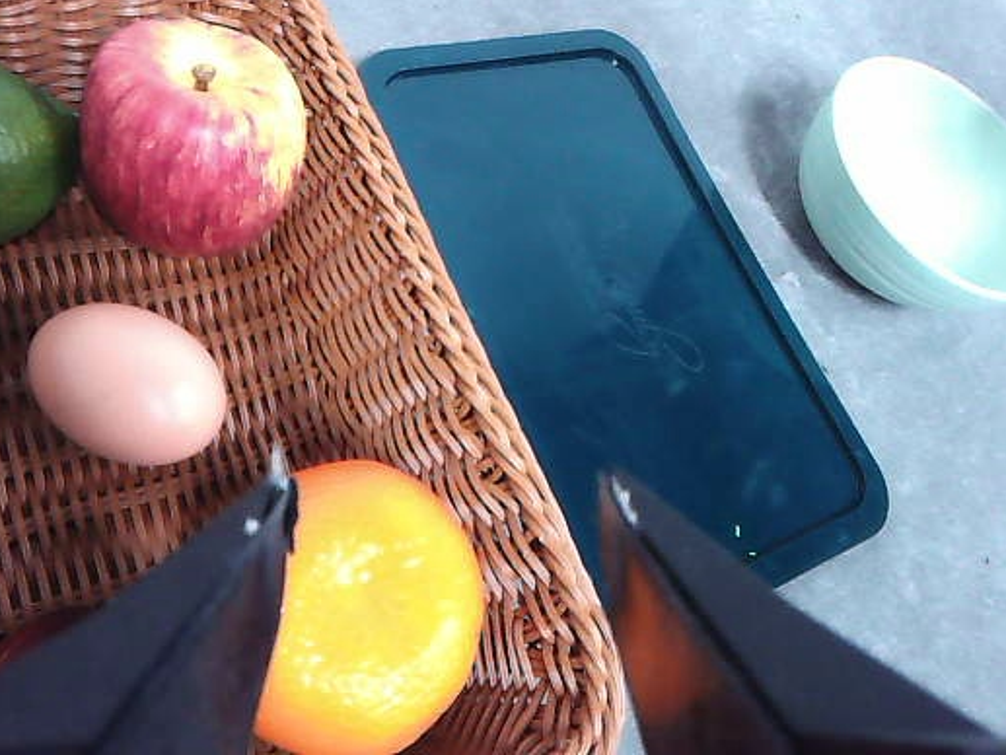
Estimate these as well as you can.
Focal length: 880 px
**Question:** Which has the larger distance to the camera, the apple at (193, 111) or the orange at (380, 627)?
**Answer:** apple

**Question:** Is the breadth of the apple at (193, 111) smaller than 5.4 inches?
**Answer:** yes

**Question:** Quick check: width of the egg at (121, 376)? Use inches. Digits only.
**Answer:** 2.3

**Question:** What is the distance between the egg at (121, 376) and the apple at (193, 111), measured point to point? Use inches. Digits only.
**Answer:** 3.2

